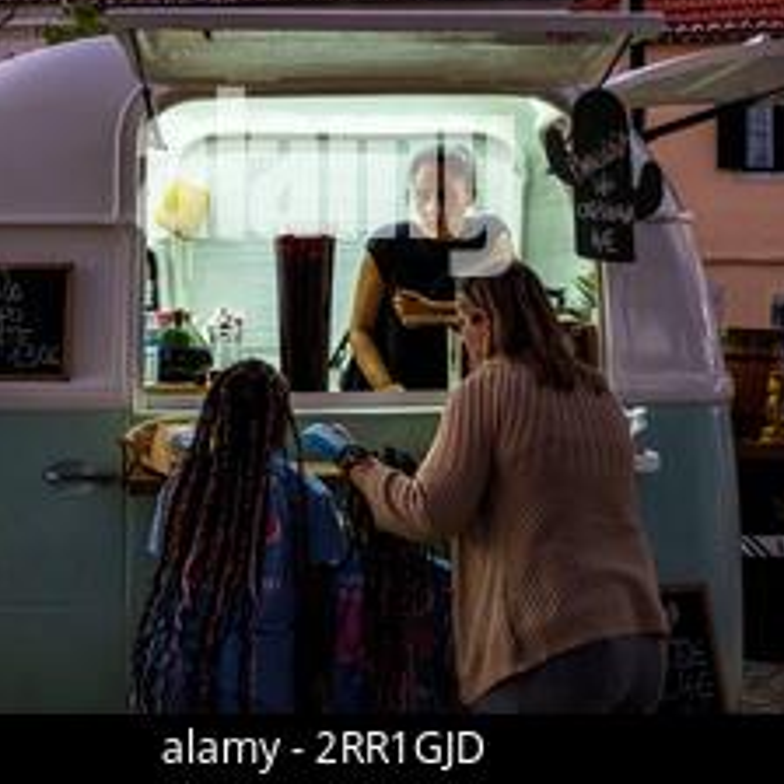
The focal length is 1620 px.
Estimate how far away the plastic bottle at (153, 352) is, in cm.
584.6
